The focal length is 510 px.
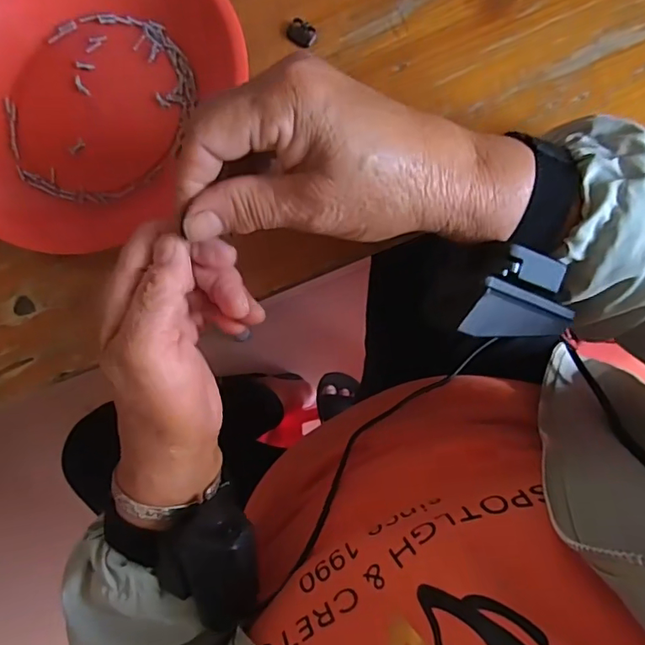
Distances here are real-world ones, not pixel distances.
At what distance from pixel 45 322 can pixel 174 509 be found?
0.152 m

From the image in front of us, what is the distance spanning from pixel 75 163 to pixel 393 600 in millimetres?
306

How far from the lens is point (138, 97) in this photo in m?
0.322

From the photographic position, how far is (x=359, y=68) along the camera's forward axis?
1.072ft

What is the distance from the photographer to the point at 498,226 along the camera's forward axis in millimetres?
232

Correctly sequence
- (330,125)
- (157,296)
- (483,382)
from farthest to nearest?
(483,382)
(157,296)
(330,125)

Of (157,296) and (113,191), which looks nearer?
(157,296)

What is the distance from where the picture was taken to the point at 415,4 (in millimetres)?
328

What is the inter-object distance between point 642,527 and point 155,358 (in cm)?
20.6

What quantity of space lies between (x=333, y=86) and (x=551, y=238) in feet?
0.382

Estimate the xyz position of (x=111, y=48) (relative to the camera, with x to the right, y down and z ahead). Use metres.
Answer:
(-0.136, -0.173, 0.329)

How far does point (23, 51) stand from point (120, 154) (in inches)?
3.81

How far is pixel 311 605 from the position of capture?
23.3cm

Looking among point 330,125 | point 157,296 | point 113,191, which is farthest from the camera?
point 113,191

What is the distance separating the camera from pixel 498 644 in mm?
172

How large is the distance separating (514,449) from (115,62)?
33.5cm

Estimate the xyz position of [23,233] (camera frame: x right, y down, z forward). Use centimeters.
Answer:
(-17.9, -5.2, 29.7)

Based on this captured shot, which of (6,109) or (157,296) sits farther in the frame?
(6,109)

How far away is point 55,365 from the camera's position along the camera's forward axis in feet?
1.004

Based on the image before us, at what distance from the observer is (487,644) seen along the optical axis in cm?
17.3

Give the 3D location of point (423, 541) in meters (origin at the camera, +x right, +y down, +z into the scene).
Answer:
(0.044, 0.098, 0.225)

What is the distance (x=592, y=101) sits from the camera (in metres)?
0.317

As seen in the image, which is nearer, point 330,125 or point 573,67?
point 330,125
